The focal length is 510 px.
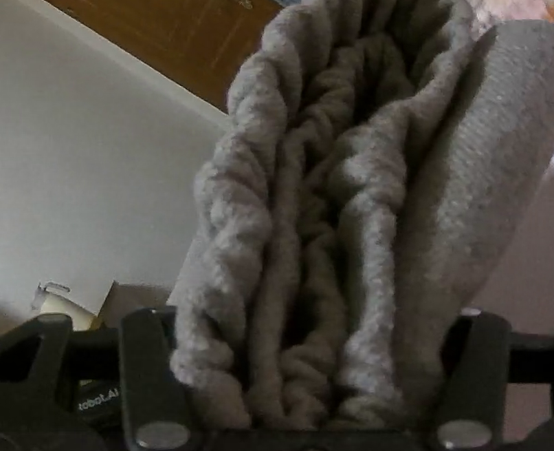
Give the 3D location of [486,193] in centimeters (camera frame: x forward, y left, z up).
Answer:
(9.0, -3.9, 0.5)

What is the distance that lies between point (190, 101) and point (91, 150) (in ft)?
2.10

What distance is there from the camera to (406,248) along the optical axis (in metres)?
0.09

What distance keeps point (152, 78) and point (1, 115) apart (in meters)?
0.88

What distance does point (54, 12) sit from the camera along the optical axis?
2.57 metres

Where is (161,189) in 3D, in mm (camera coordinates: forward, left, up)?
(2594, 593, 180)

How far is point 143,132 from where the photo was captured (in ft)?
8.71

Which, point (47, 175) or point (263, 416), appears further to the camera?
point (47, 175)

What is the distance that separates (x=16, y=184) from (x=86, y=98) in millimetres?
622

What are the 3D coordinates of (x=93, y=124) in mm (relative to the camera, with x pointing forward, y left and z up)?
(2536, 972, 508)

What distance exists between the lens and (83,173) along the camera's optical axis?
2.43 metres

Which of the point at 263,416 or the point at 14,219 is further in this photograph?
the point at 14,219

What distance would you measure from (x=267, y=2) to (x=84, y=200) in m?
1.28

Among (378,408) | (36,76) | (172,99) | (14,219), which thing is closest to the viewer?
(378,408)

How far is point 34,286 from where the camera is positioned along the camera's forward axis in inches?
84.41

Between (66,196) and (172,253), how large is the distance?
0.60m

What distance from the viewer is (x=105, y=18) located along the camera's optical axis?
8.216ft

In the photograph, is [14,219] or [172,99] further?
[172,99]

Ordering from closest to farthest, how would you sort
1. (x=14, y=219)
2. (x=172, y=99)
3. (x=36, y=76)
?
(x=14, y=219)
(x=36, y=76)
(x=172, y=99)

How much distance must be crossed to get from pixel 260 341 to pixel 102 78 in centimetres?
285.9

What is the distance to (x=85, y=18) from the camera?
2.55 m

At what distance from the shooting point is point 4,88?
2.37 metres

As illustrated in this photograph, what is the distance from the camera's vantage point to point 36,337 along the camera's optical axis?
8.6cm
